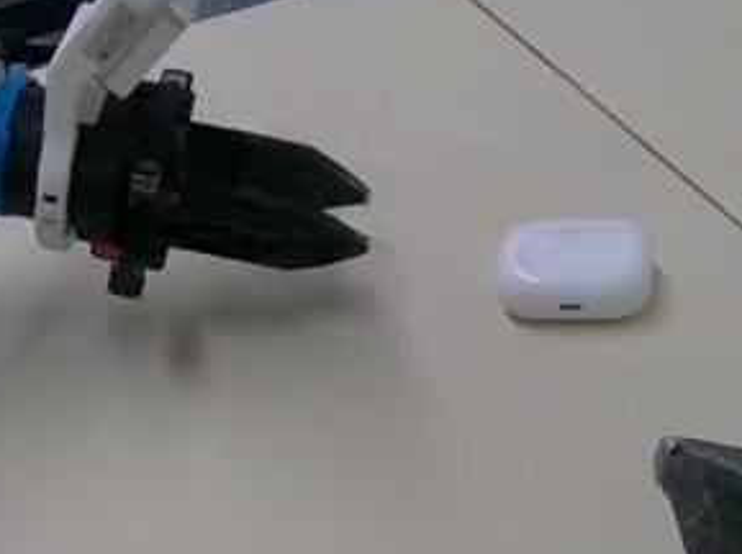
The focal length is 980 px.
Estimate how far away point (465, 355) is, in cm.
35.1
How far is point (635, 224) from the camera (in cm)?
38.6
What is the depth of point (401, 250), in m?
0.407
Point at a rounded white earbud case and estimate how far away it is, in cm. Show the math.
Position in the image: (566, 268)
Endpoints: (501, 270), (653, 270)
Apparent size = 653 − 501 = 152 px
True size ≈ 5.2 cm
Distance from the camera = focal length × true size / apparent size = 980 × 5.2 / 152 = 33.5 cm
